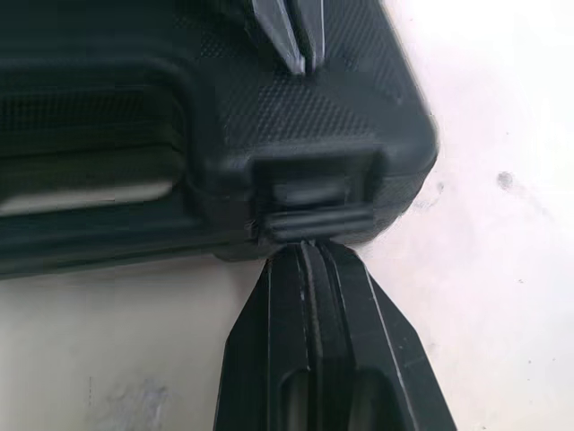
Does the corner latch at (309,222) fall at a range of less than 6.4 cm from the camera? Answer: Nope.
Which object has the greater depth, the spot at (526,198) or the spot at (381,69)? Answer: The spot at (526,198).
Compute the depth of the spot at (169,56) in camera coordinates. (in cm) No need to be exact. Answer: About 9 cm.
